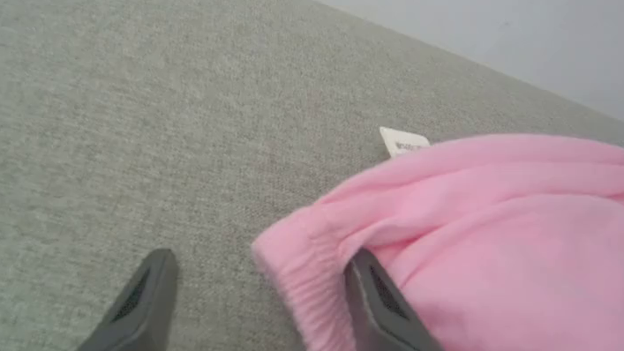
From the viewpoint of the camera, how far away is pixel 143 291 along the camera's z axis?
8.1 centimetres

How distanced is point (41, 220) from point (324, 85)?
4.84 inches

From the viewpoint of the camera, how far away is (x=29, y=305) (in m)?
0.084

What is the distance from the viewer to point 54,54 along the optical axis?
0.140 meters

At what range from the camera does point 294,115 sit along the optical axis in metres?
0.163

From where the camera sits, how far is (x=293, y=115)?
162 mm

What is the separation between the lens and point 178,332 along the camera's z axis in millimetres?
92

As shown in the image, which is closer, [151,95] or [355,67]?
[151,95]

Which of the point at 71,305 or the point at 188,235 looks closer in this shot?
the point at 71,305

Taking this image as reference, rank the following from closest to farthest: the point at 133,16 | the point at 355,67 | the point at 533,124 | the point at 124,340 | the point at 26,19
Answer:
the point at 124,340
the point at 26,19
the point at 133,16
the point at 355,67
the point at 533,124

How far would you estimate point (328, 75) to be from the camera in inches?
7.69

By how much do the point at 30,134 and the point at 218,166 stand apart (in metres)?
0.052

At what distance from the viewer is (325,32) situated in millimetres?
234

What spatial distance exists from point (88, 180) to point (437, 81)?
185 mm

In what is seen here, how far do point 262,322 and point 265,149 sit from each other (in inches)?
2.38

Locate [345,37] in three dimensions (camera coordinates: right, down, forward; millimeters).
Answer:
(17, -73, 239)

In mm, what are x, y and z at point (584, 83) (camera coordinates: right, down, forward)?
(310, -105, 525)
